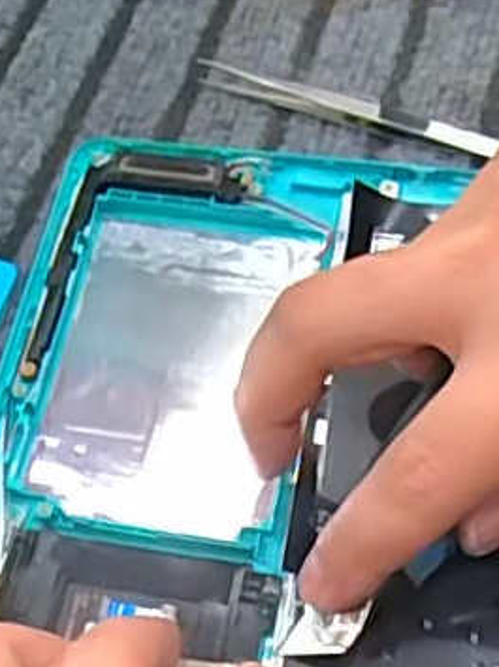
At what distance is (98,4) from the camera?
41.9 cm

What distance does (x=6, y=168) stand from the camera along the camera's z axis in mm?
371

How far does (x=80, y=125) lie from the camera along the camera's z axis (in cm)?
38.4

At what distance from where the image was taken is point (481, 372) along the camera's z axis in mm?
224

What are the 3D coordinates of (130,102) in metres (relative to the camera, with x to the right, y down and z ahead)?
(-0.042, -0.081, 0.389)

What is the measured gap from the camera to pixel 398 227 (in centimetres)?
34.5

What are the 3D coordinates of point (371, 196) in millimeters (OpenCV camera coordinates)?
(39, -42, 347)

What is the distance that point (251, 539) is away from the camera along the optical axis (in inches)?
11.23

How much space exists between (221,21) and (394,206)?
0.11 metres

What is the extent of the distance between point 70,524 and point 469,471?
0.382 feet

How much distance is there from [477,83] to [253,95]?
0.260 ft

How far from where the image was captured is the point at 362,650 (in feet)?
0.87

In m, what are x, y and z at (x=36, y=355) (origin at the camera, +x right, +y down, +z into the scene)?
(-0.064, 0.007, 0.317)

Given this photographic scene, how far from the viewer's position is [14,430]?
30.2 centimetres

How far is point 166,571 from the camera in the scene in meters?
0.28
